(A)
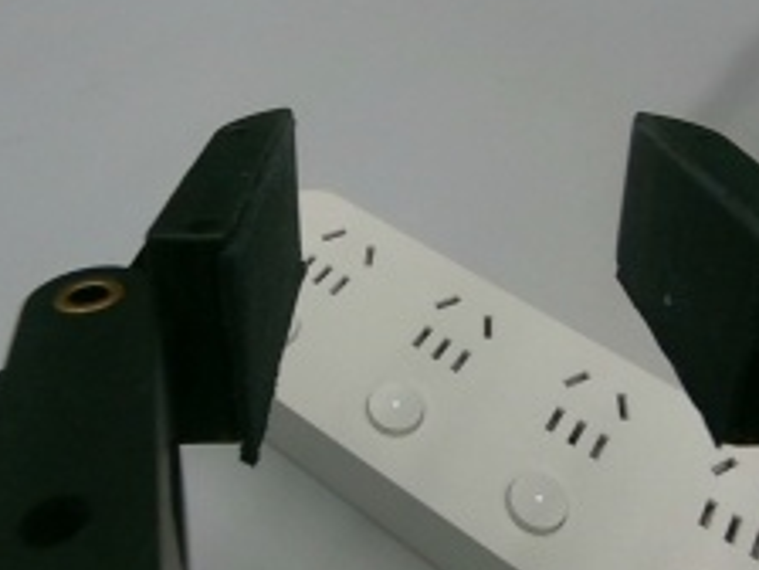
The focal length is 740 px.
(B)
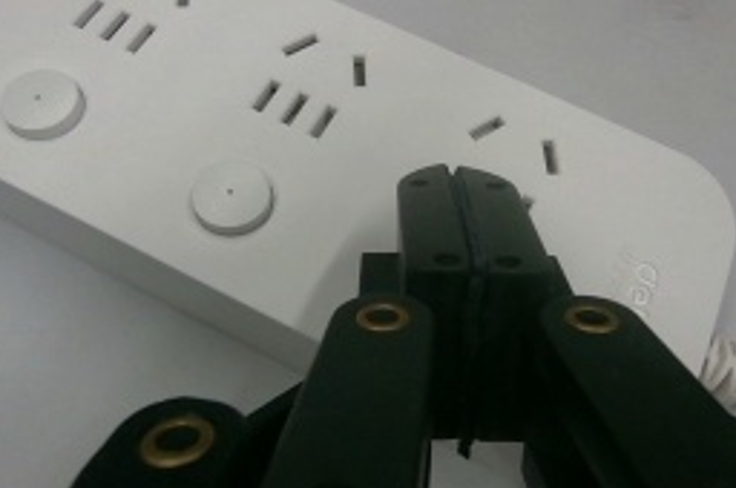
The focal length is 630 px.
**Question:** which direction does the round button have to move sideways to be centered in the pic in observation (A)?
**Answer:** left

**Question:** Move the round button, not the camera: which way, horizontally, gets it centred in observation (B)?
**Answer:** right

